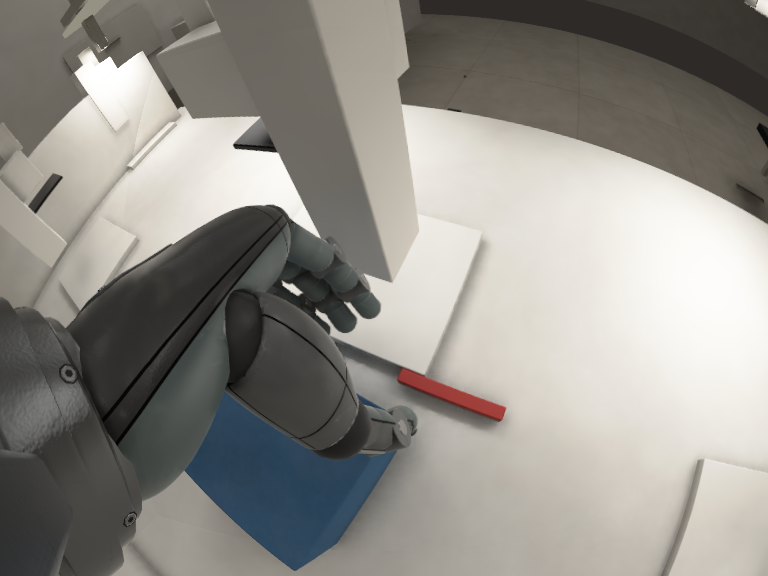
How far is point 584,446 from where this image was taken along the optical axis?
0.34m

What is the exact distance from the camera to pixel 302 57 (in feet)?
0.46

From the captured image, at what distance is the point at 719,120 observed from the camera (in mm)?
1899

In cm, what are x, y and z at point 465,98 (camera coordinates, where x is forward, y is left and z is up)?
(229.5, -64.0, 148.9)

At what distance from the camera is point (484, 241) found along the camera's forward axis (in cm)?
50.7

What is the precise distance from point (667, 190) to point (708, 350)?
0.35 metres

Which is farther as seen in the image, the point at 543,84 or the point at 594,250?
the point at 543,84

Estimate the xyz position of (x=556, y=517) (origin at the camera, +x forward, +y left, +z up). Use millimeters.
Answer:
(300, -208, -277)

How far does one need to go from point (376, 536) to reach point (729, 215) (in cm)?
90.3

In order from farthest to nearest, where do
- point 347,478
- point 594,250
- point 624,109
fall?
point 624,109, point 594,250, point 347,478

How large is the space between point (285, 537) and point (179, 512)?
0.921 ft

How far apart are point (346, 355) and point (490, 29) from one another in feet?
14.58

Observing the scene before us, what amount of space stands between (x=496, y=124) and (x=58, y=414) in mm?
789

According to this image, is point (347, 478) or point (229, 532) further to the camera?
point (229, 532)

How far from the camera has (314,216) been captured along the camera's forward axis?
28.0 cm

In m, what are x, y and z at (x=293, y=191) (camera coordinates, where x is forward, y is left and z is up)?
(0.641, 0.182, 0.194)

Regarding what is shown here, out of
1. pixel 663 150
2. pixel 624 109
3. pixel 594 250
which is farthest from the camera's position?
pixel 624 109

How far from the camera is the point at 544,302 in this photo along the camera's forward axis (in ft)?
1.45

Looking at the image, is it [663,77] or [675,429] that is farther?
[663,77]

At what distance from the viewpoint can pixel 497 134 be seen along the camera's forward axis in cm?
63.5

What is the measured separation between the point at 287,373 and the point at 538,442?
0.38 m

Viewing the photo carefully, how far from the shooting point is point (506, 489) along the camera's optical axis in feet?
1.09

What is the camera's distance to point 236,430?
29.2cm
